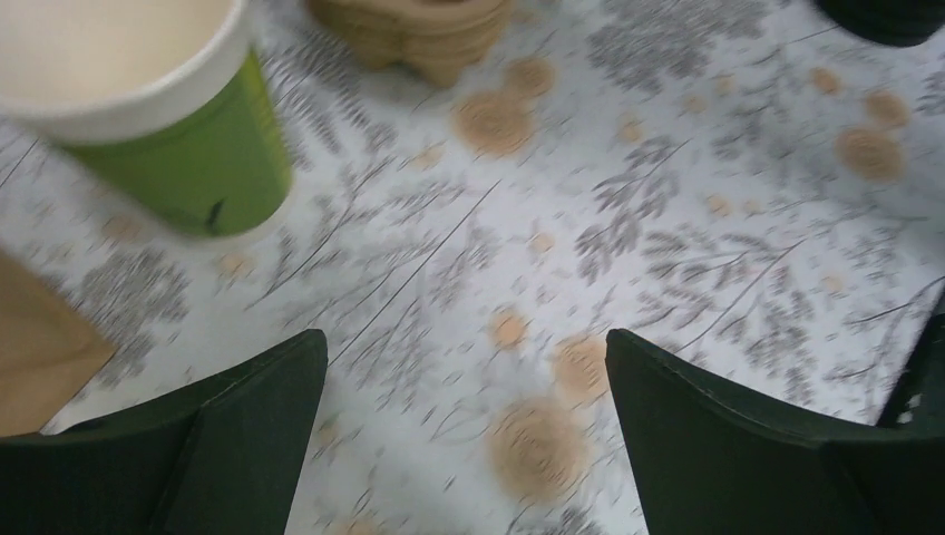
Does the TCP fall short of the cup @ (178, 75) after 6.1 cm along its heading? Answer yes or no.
no

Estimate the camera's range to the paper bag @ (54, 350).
17.9 cm

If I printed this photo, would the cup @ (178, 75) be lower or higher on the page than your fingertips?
higher

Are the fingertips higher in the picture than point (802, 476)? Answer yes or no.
yes

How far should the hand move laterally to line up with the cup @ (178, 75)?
8.0 cm left

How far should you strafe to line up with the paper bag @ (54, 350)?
15.7 cm left

